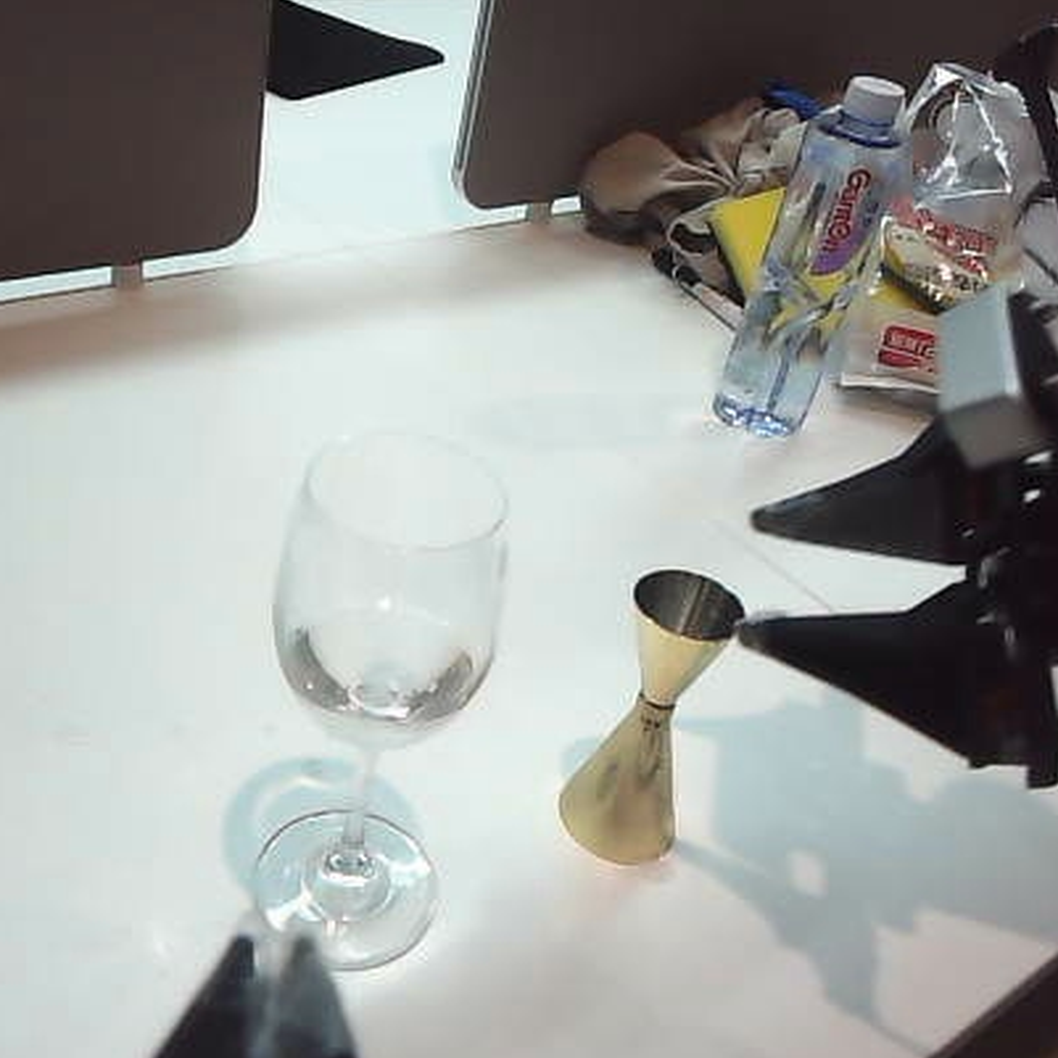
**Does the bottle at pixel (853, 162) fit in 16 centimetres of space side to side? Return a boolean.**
true

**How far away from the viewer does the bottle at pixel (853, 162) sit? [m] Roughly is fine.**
approx. 0.72 metres

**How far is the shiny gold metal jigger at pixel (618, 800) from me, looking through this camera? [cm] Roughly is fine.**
approx. 52 centimetres

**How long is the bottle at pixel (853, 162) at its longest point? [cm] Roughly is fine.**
approx. 24 centimetres

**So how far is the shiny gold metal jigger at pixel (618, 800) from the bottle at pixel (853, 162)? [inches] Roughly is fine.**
approx. 17 inches

